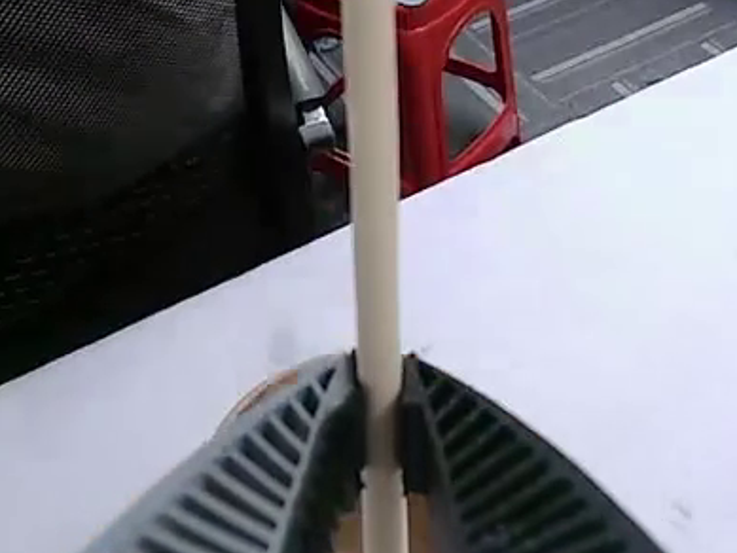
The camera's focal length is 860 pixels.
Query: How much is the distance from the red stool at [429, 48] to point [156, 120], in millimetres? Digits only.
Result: 571
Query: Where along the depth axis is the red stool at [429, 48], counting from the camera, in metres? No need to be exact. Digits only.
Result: 1.12
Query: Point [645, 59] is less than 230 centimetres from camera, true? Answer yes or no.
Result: Yes
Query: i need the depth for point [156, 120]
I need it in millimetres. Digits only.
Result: 635
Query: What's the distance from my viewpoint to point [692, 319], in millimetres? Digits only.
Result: 442
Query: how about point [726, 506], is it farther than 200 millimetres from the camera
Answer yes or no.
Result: Yes
